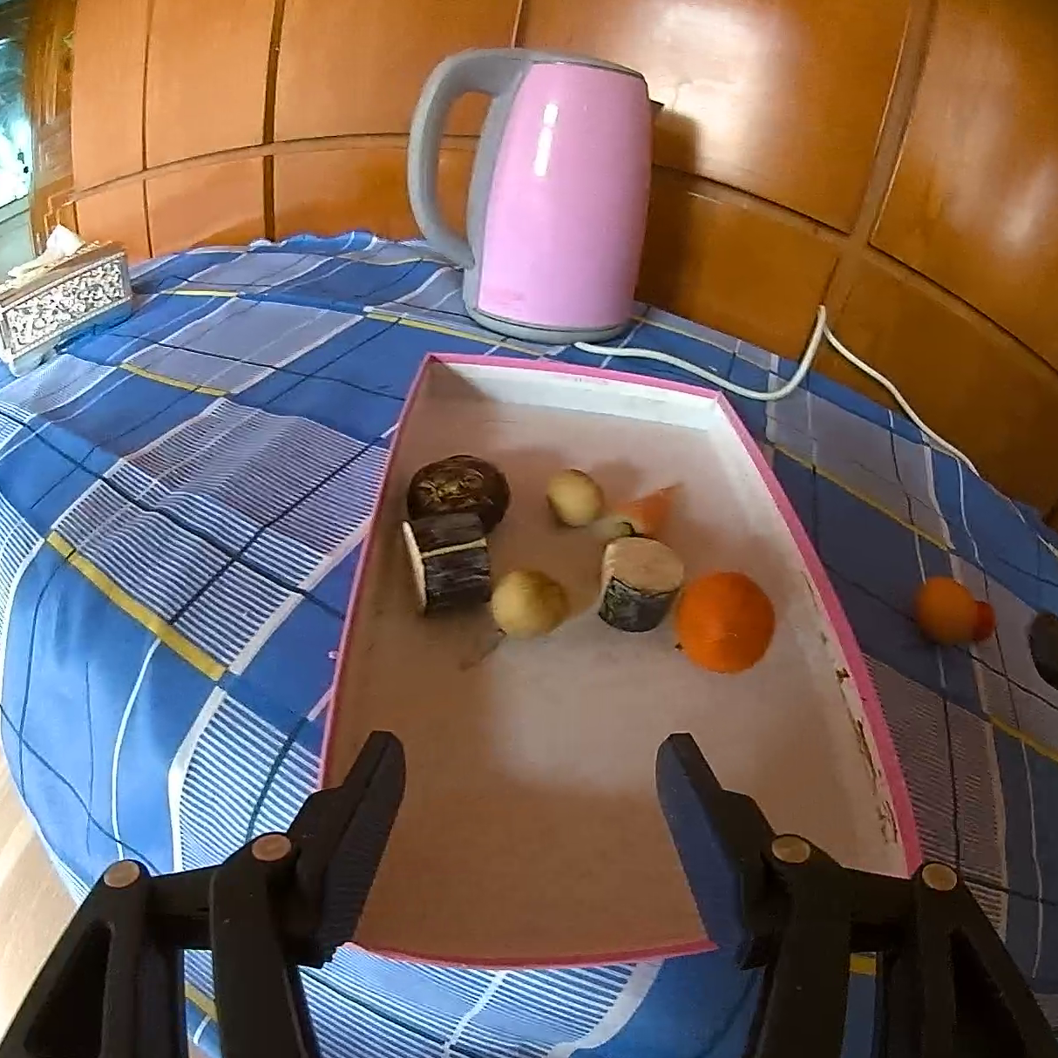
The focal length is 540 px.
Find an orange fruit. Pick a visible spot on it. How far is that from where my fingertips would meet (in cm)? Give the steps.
Where the fingertips would meet: pixel (526, 739), depth ~ 13.1 cm
Orange fruit: pixel (723, 620), depth ~ 17.8 cm
Ahead = object depth - fingertip depth = 17.8 - 13.1 = 4.7 cm
Right of the fingertips ~ 6.9 cm
Down from the fingertips ~ -2.8 cm
Straight-line distance = sqrt(ahead**2 + right**2 + down**2) = sqrt(4.7**2 + 6.9**2 + (-2.8)**2) = 8.8 cm
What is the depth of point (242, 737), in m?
0.160
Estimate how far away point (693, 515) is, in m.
0.260
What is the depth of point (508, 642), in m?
0.197
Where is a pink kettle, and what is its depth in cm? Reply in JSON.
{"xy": [559, 187], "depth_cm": 29.3}
